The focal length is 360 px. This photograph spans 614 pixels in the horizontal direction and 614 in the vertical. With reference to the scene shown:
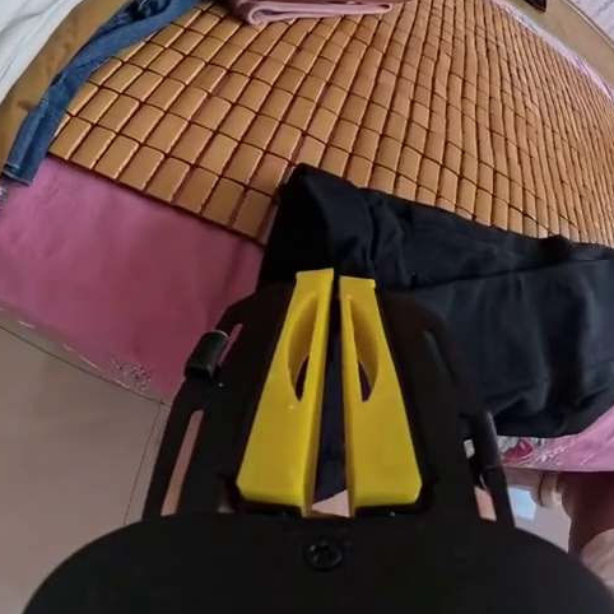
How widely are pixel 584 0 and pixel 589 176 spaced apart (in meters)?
1.922

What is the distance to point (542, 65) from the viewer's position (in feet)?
2.131

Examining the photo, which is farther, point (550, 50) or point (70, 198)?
point (550, 50)

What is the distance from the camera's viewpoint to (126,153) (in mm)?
294

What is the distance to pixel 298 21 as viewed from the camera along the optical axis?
0.412m

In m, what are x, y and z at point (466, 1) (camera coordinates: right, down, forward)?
(0.382, -0.742, 0.616)

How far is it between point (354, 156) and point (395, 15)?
37.8 cm

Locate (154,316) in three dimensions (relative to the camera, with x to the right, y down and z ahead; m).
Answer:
(-0.128, 0.010, 0.287)

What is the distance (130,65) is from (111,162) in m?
0.138

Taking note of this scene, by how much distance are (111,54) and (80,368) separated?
0.709 m

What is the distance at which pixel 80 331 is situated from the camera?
0.288m

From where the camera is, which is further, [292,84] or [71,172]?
[292,84]

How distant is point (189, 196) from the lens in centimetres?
30.2

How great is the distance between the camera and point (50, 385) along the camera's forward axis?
728 millimetres

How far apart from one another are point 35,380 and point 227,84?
0.800 meters

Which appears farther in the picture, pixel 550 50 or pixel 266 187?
pixel 550 50

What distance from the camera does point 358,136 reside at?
0.376m

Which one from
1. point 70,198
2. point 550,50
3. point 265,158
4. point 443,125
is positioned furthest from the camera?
point 550,50

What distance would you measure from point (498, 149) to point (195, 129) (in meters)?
0.424

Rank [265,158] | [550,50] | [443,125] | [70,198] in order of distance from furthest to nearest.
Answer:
[550,50]
[443,125]
[265,158]
[70,198]

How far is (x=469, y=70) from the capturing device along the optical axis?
49.6 cm

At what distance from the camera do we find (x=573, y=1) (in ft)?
3.958

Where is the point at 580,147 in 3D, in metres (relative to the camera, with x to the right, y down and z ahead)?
(0.581, -0.331, 0.572)
